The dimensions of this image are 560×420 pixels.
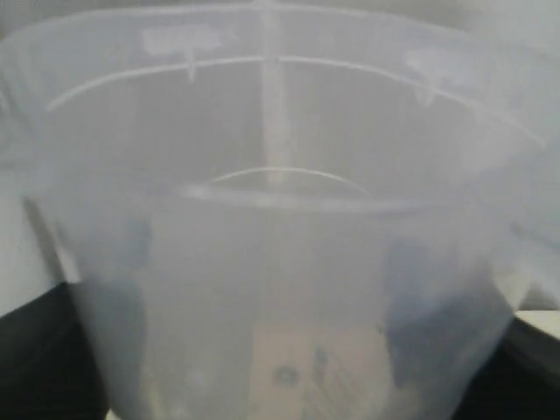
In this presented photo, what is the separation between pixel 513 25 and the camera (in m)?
0.197

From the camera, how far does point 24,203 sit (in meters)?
0.265

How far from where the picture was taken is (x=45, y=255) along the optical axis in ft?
1.004

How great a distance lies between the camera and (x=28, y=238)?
0.915 ft

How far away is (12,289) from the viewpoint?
11.24 inches

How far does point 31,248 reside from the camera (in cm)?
28.6

